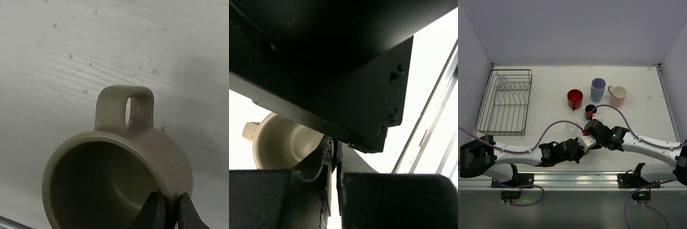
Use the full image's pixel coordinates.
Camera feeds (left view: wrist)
Prompt: What's the distance between pixel [97, 35] and the beige-olive mug at pixel [111, 180], in centimeters? Just the number.
Response: 9.2

Prompt: how far apart pixel [123, 118] and pixel [196, 36]
Measure in centimeters. Just the number.
Response: 7.9

Prompt: Can you estimate how far pixel [219, 171] is from pixel [46, 19], in centimeters? Just the number.
Response: 14.5

Prompt: Which is closer to the camera if you compare the beige-olive mug at pixel [111, 180] and pixel [123, 118]?
Response: pixel [123, 118]

